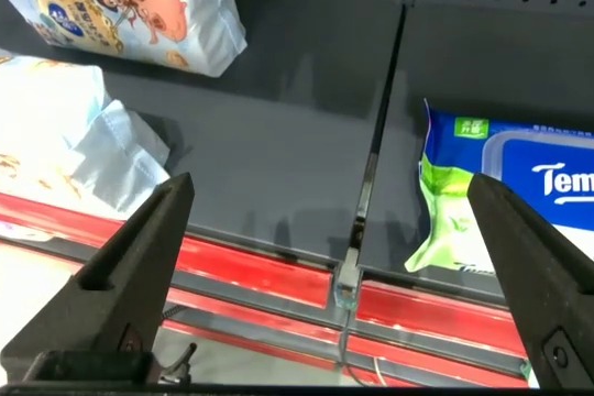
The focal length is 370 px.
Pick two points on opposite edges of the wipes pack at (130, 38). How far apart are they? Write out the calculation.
Actual span ≈ 21.5 cm
Endpoints: (43, 38), (244, 38)
Apparent span = 244 - 43 = 201 px
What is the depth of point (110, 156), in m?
0.246
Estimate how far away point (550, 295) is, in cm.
8.2
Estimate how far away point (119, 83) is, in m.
0.369
